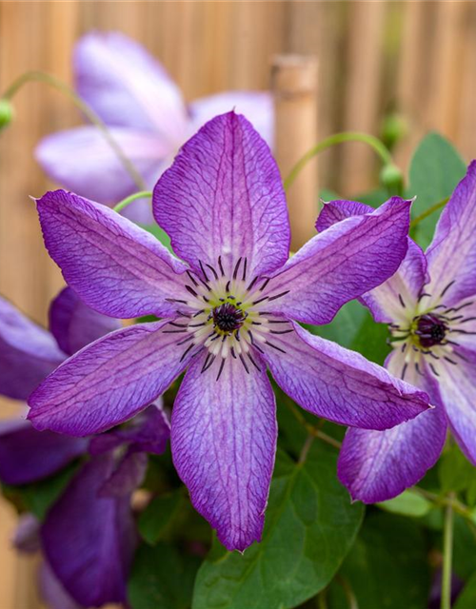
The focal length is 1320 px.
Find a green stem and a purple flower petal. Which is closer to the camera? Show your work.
Green stem: at (335, 141), depth ≈ 41.5 cm
Purple flower petal: at (227, 447), depth ≈ 29.2 cm
Comparison: 29.2 < 41.5
Answer: purple flower petal
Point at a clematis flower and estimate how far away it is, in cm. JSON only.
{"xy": [219, 318], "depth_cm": 30.1}
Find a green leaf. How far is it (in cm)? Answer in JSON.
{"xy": [432, 181], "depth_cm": 37.4}
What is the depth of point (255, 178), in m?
0.29
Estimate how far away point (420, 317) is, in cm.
31.6
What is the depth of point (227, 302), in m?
0.30
